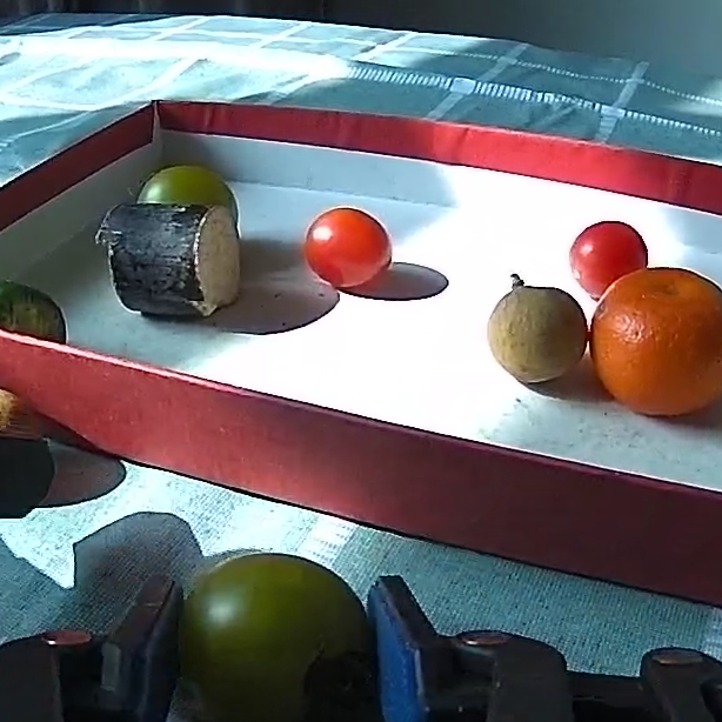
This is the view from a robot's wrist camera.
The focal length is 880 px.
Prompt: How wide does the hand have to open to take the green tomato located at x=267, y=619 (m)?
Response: 0.029 metres

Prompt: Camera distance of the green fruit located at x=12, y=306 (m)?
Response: 0.233 metres

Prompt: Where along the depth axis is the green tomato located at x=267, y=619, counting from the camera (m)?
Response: 0.128 metres

